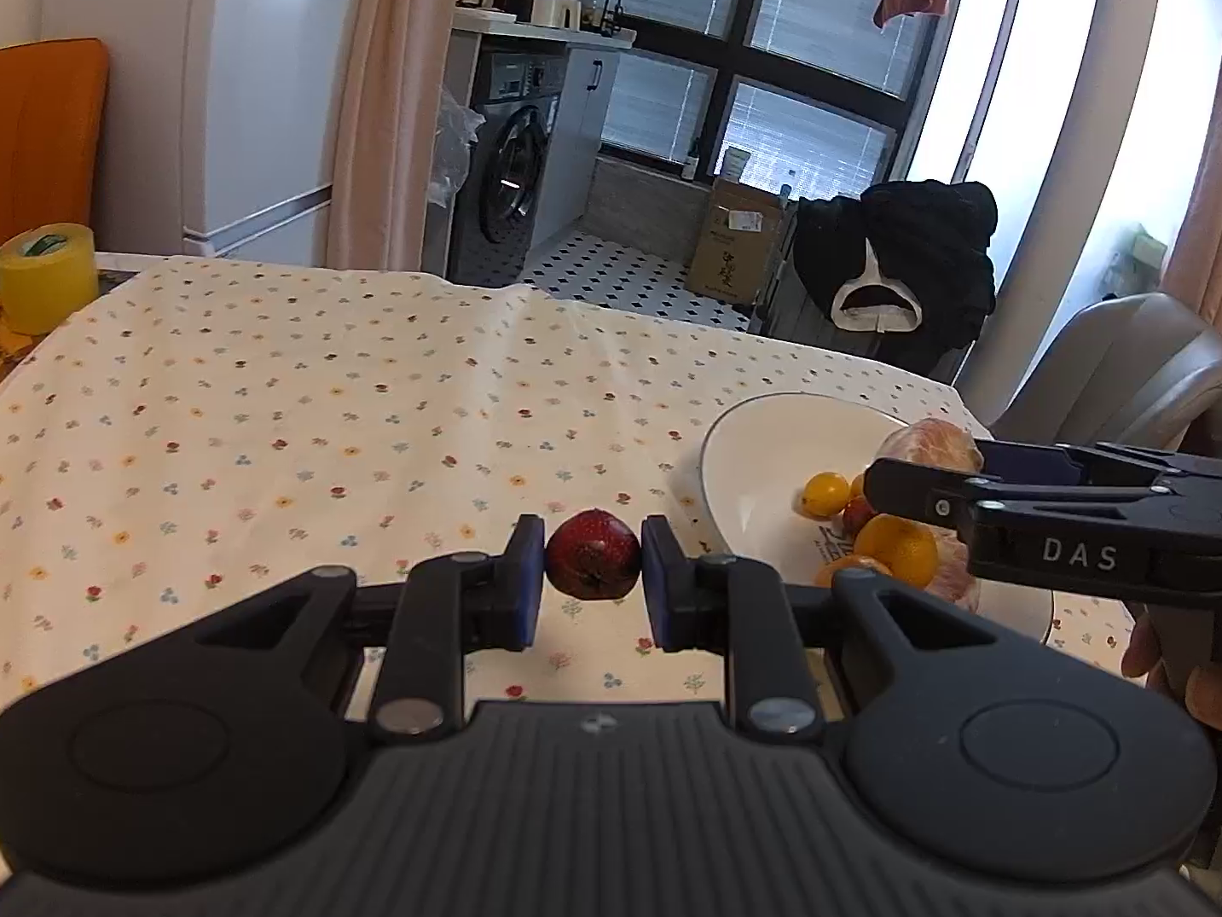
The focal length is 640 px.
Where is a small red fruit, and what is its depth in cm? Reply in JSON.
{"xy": [591, 550], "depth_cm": 13.1}
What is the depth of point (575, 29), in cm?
180.8
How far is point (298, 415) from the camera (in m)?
0.305
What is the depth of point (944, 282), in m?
1.058
